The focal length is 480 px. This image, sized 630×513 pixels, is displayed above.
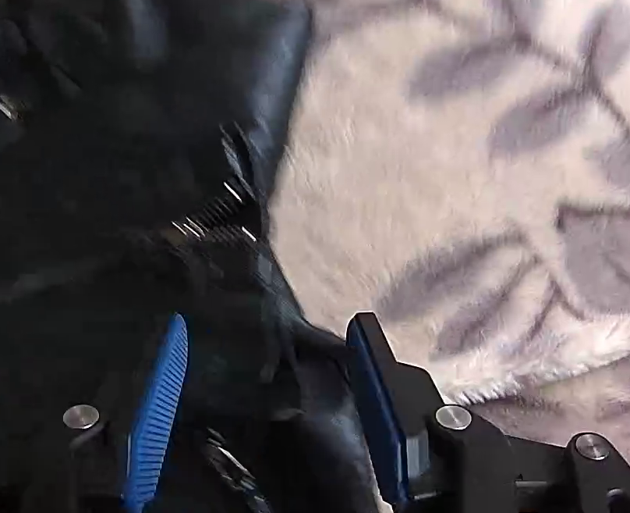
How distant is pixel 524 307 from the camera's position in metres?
0.209

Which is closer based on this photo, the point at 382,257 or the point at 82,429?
the point at 82,429

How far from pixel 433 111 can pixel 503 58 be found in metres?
0.044

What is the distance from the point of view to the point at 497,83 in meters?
0.201

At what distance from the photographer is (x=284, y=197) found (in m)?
0.225

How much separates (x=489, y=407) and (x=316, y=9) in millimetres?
213

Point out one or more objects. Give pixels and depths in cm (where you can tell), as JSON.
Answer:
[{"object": "plush floral blanket", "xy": [465, 0], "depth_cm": 19.9}, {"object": "zippered jacket", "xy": [67, 172]}]

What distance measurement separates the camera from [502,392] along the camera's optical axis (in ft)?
0.705

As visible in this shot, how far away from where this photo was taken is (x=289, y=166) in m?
0.223

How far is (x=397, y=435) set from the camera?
0.255 feet

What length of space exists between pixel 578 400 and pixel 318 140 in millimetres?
185

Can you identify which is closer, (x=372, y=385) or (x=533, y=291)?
(x=372, y=385)

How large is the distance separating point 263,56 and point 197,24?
1.58 inches

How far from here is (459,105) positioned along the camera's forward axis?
0.206 meters

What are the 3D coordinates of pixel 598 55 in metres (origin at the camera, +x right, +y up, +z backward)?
(0.142, 0.093, -0.189)

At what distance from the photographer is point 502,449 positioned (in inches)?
2.80

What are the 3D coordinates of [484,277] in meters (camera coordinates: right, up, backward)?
(0.079, -0.011, -0.212)
